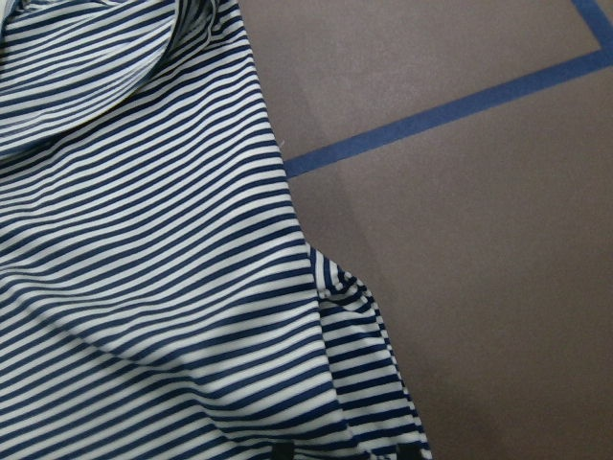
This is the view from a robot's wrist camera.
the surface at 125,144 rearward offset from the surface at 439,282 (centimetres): 3.8
